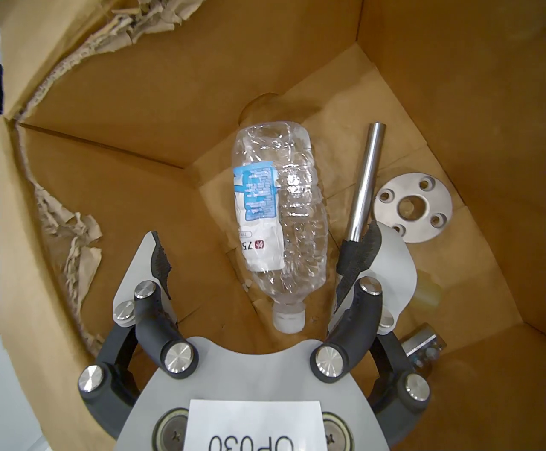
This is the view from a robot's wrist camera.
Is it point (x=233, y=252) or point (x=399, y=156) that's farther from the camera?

point (x=233, y=252)

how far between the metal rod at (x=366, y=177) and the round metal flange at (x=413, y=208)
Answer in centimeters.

5.1

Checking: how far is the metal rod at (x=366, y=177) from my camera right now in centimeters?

17.9

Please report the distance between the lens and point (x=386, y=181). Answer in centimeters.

18.5

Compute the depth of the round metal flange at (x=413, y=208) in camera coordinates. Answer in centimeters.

17.8

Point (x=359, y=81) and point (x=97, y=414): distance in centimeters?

28.2

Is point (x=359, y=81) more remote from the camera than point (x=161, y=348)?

Yep

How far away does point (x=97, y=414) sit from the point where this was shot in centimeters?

7.1

